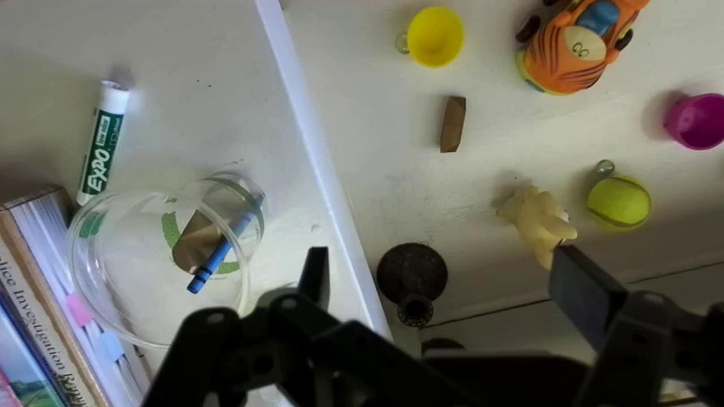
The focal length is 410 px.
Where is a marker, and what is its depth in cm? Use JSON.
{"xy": [109, 112], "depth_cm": 27.9}
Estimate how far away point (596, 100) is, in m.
0.475
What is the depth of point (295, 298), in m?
0.116
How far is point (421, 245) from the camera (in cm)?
54.8
